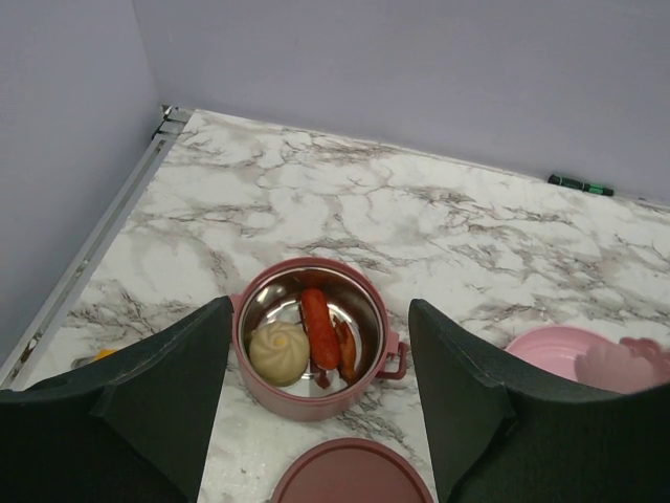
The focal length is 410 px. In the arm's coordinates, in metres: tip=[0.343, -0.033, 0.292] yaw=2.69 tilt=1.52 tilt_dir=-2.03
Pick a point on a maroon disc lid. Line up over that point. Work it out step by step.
Maroon disc lid: pixel (352, 471)
Going straight down, the gripper lands at: (290, 460)
Offset right in the image ≈ 0.056 m
Offset up in the image ≈ -0.008 m
Image right, in the arm's axes = (cos(yaw), sin(yaw)) = (cos(2.69), sin(2.69)) = (-0.900, 0.436)
Image up, in the arm's axes = (-sin(yaw), cos(yaw)) = (-0.436, -0.900)
Move = offset right × image right + offset up × image up = 0.056 × (-0.900, 0.436) + (-0.008) × (-0.436, -0.900) = (-0.047, 0.032) m
Target = tip + move = (0.343, -0.033) + (-0.047, 0.032) = (0.296, -0.001) m
Length of the move = √((-0.047)² + 0.032²) = 0.057 m
Lined up before moving (within 0.02 m)? 0.057 ≥ 0.02, so no
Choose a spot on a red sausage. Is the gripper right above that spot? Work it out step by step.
Red sausage: pixel (325, 345)
Going straight down, the gripper lands at: (290, 460)
Offset right in the image ≈ 0.026 m
Offset up in the image ≈ 0.095 m
Image right, in the arm's axes = (cos(yaw), sin(yaw)) = (cos(2.69), sin(2.69)) = (-0.900, 0.436)
Image up, in the arm's axes = (-sin(yaw), cos(yaw)) = (-0.436, -0.900)
Move = offset right × image right + offset up × image up = 0.026 × (-0.900, 0.436) + 0.095 × (-0.436, -0.900) = (-0.065, -0.074) m
Target = tip + move = (0.343, -0.033) + (-0.065, -0.074) = (0.278, -0.107) m
Length of the move = √((-0.065)² + (-0.074)²) = 0.098 m
Lined up (within 0.02 m)? 0.098 ≥ 0.02, so no
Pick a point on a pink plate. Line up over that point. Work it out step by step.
Pink plate: pixel (552, 348)
Going straight down, the gripper lands at: (290, 460)
Offset right in the image ≈ 0.285 m
Offset up in the image ≈ 0.117 m
Image right, in the arm's axes = (cos(yaw), sin(yaw)) = (cos(2.69), sin(2.69)) = (-0.900, 0.436)
Image up, in the arm's axes = (-sin(yaw), cos(yaw)) = (-0.436, -0.900)
Move = offset right × image right + offset up × image up = 0.285 × (-0.900, 0.436) + 0.117 × (-0.436, -0.900) = (-0.308, 0.019) m
Target = tip + move = (0.343, -0.033) + (-0.308, 0.019) = (0.035, -0.014) m
Length of the move = √((-0.308)² + 0.019²) = 0.309 m
Lined up before moving (within 0.02 m)? 0.309 ≥ 0.02, so no
